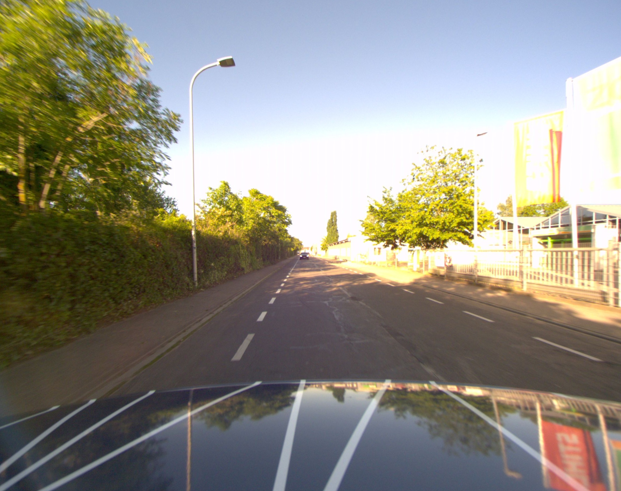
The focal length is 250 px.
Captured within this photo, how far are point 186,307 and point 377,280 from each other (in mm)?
8587

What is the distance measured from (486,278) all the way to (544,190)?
395cm

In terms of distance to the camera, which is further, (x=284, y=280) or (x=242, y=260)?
(x=242, y=260)

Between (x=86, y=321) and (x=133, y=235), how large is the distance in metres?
2.98

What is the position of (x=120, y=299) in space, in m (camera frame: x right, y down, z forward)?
(-4.48, 1.27, 5.73)

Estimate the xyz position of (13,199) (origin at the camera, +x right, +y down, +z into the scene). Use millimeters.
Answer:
(-4959, -761, 4071)

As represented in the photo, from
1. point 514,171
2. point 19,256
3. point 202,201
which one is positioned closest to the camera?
point 19,256

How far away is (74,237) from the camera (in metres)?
4.71

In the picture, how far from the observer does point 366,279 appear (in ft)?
41.1

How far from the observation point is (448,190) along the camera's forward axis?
45.4 ft

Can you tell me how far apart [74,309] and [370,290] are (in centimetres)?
812

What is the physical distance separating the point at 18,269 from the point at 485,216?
59.0 feet

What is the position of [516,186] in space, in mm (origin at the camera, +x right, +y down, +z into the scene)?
(8272, -2351, 10463)

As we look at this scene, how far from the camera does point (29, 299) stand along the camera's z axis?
386 centimetres

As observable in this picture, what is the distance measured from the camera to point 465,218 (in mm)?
14016

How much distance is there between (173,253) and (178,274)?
763 mm

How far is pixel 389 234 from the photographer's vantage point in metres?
22.1

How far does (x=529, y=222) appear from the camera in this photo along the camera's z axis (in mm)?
26917

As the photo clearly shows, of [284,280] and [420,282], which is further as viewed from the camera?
[284,280]

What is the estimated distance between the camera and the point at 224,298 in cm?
895

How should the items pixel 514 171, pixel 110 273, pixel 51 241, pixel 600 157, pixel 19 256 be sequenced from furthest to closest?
pixel 514 171 > pixel 600 157 > pixel 110 273 > pixel 51 241 > pixel 19 256

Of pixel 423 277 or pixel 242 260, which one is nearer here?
pixel 423 277

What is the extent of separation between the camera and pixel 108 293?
17.6 ft
